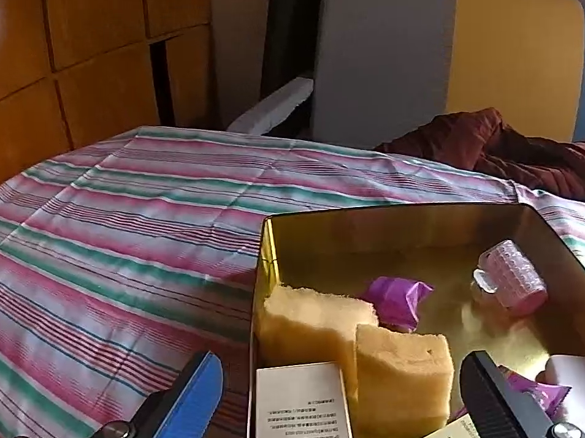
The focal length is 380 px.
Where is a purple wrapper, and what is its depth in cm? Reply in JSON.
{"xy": [394, 297], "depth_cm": 29.1}
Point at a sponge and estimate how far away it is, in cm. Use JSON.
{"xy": [302, 324], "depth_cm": 24.2}
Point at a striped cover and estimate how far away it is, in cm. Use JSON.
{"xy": [108, 263], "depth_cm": 36.7}
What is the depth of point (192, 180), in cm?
51.2
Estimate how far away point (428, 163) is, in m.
0.558
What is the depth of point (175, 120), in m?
1.135
